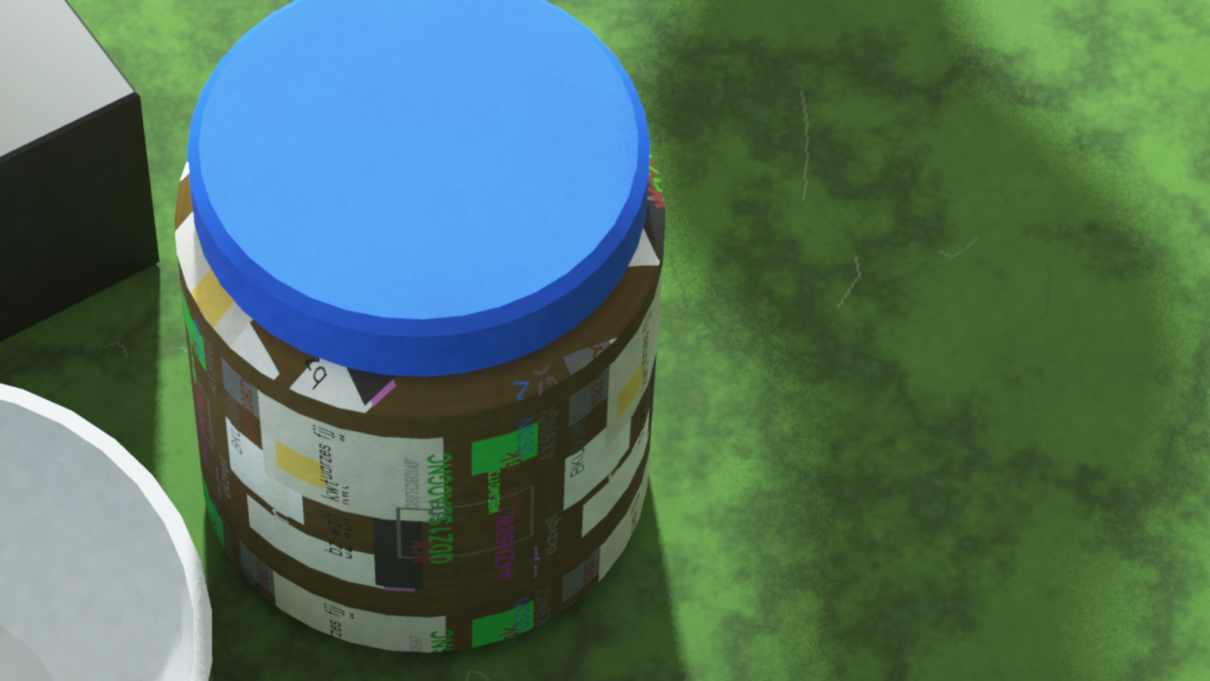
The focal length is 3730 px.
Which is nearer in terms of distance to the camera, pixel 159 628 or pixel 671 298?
pixel 159 628

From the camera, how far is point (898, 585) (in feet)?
2.219

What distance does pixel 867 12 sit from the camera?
0.754 metres

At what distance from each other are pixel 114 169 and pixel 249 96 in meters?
0.080

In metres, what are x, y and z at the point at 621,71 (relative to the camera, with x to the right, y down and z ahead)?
(0.003, -0.044, 0.616)

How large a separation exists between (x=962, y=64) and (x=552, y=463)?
0.548 ft

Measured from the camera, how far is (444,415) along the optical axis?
59.8cm

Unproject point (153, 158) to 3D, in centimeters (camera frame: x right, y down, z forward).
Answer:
(-8.8, -3.5, 72.7)

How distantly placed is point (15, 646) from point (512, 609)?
8.8cm

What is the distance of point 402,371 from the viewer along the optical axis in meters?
0.593

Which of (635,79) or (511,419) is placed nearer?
(511,419)

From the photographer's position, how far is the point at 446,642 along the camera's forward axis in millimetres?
657

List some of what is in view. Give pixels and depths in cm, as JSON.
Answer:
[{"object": "jar", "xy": [422, 314], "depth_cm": 58.5}]

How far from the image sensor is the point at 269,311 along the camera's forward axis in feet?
1.945

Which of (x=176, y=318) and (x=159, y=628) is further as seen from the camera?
(x=176, y=318)

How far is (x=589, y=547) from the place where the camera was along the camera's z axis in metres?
0.655

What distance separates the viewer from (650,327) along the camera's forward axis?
626 mm
